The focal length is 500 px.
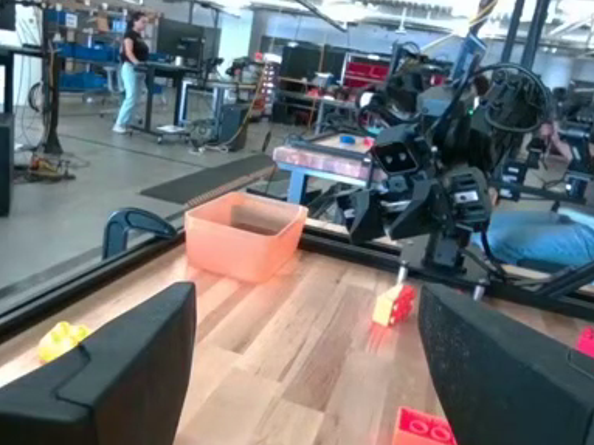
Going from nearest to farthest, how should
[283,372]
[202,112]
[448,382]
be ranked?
[448,382], [283,372], [202,112]

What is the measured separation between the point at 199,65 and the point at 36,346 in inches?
197.25

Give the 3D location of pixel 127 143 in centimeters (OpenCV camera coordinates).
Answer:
(-185.9, -86.8, 541.8)

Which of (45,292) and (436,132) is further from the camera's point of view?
(436,132)

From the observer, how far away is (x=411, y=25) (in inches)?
177.80

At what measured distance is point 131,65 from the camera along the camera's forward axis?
4994mm

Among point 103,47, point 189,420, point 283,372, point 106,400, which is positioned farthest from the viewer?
point 103,47

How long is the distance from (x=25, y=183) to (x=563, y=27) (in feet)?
15.222

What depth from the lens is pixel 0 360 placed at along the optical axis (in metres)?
0.398

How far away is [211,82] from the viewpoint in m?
5.016

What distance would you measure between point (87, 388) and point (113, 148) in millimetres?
5628

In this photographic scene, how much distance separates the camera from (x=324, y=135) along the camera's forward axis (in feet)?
7.845

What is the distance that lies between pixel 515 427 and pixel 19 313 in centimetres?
46.8

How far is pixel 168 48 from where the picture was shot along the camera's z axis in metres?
5.011

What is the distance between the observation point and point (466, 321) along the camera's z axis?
0.089 metres

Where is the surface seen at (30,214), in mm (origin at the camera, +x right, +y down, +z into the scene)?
(-1816, -53, 3316)

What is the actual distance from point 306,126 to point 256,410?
15.511 feet

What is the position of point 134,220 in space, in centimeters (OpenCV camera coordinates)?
(-22.6, -0.2, 68.6)

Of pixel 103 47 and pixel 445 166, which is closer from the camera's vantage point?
pixel 445 166

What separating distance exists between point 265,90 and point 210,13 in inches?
37.84

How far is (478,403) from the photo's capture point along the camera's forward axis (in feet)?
0.280

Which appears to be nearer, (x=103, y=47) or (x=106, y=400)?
(x=106, y=400)

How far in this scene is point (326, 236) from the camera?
2.745 ft
